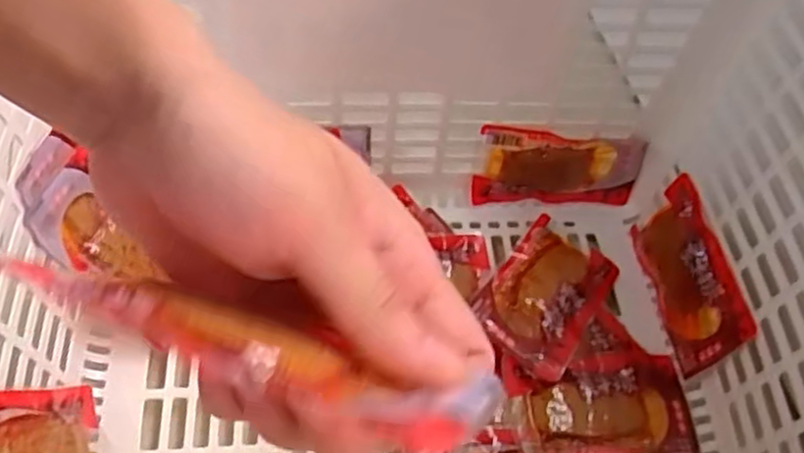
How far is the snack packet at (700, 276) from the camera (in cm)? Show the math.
Edge pixels: (664, 191), (733, 350)
True span ≈ 10.7 cm
Span in pixels = √((733 - 664)² + (350 - 191)²) = 173 px
Focal length ≈ 700 px
Distance from the camera = focal length × true span / span in pixels = 700 × 10.7 / 173 = 43.3 cm
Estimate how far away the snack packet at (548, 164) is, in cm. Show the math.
Edge pixels: (484, 161), (638, 176)
True span ≈ 10.4 cm
Span in pixels = √((638 - 484)² + (176 - 161)²) = 155 px
Distance from the camera = focal length × true span / span in pixels = 700 × 10.4 / 155 = 47.0 cm
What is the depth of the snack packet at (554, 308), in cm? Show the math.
Edge pixels: (583, 251), (500, 368)
True span ≈ 9.0 cm
Span in pixels = √((583 - 500)² + (368 - 251)²) = 143 px
Distance from the camera = focal length × true span / span in pixels = 700 × 9.0 / 143 = 44.1 cm
